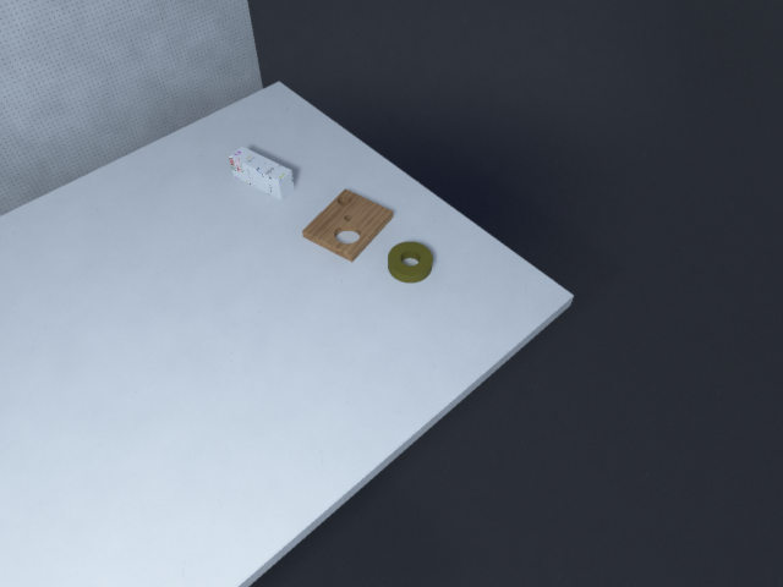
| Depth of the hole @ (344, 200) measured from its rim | 1.3 centimeters |
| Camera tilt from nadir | 38° |
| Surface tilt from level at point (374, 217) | 0° |
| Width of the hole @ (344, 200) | 2.2 centimeters |
